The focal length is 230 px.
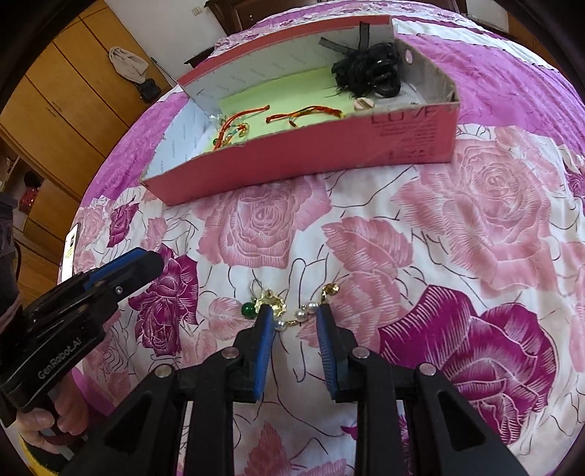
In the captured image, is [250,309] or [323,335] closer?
[323,335]

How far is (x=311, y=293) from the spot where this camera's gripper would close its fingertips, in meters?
0.018

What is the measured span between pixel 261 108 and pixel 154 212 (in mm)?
173

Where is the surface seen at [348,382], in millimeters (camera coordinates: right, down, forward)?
(19, 44, 67)

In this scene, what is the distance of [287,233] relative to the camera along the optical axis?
14.6cm

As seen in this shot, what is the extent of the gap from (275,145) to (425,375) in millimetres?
144

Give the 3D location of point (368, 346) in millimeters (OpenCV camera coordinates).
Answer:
(35, 43, 95)

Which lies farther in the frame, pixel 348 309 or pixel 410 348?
pixel 348 309

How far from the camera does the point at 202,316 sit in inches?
5.48

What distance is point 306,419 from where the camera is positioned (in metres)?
0.092

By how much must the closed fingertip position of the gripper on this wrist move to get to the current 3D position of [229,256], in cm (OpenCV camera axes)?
(-4.5, -3.5, 2.2)

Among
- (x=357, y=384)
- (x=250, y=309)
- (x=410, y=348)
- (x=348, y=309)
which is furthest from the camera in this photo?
(x=250, y=309)

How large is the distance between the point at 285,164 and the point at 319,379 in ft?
0.445

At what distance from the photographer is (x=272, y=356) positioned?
115mm

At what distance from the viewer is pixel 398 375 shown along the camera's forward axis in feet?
0.224

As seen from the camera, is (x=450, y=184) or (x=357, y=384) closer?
(x=357, y=384)

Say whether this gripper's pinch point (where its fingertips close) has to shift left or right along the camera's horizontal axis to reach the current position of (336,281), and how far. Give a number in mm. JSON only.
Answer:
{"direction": "right", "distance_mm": 23}

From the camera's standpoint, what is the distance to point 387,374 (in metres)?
0.064

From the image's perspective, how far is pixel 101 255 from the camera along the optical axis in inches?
9.09

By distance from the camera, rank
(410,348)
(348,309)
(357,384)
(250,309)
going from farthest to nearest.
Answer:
(250,309) > (348,309) > (410,348) > (357,384)

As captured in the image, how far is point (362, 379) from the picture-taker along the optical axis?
0.068m

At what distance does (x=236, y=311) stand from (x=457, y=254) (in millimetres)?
134

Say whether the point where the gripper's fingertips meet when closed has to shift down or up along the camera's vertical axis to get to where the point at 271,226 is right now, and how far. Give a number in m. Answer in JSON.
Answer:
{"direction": "up", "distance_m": 0.056}

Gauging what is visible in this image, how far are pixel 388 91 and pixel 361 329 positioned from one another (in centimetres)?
21.4

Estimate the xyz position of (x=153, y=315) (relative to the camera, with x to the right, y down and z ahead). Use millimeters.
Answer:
(-116, 51, 155)

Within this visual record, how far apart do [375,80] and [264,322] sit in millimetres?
224

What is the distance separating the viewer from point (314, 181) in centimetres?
15.6
